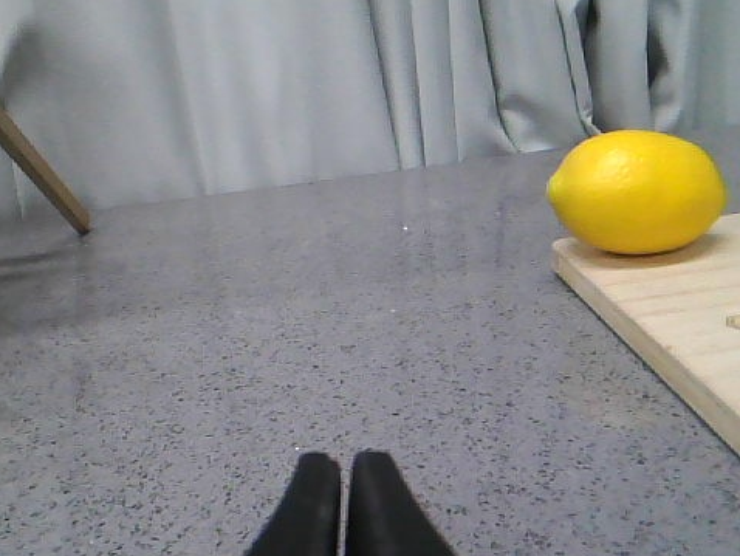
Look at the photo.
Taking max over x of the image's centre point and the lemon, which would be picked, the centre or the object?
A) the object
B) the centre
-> A
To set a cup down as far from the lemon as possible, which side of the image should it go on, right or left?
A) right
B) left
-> B
